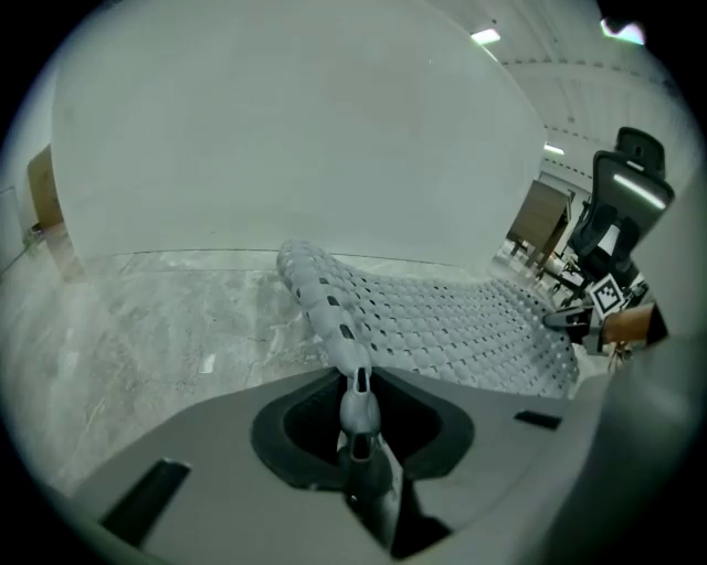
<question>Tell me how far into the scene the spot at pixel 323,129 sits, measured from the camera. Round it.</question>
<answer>about 0.25 meters</answer>
